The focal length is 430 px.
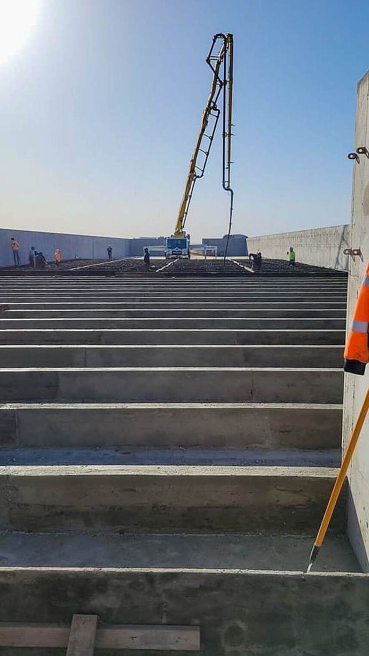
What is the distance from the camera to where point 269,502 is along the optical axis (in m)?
3.73

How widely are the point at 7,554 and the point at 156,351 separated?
10.2 feet

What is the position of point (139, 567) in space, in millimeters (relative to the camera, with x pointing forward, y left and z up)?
(3287, 338, -1819)

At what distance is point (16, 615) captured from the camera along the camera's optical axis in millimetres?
2865

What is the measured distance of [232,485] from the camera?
12.3 ft

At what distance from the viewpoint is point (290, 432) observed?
4480mm

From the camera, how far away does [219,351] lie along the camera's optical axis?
236 inches

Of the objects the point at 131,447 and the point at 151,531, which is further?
the point at 131,447

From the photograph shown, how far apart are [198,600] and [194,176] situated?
109 feet

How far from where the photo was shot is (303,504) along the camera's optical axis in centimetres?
372

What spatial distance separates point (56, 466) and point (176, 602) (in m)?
1.78

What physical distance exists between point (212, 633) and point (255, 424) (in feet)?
6.70

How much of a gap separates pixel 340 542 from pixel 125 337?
4.35 m

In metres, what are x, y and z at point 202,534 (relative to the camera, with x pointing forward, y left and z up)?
(3.75, -0.15, -1.79)

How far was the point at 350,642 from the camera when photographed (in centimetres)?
271

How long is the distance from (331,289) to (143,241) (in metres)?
51.1

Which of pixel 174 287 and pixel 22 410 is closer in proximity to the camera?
pixel 22 410

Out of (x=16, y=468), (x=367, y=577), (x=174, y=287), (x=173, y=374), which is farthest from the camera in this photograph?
(x=174, y=287)

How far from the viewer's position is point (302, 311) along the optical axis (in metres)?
8.02

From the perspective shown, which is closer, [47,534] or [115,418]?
[47,534]

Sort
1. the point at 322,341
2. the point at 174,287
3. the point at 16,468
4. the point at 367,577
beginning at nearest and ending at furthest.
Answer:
1. the point at 367,577
2. the point at 16,468
3. the point at 322,341
4. the point at 174,287

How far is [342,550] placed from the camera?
343cm

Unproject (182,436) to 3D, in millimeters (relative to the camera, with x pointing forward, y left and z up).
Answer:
(4535, 16, -1141)
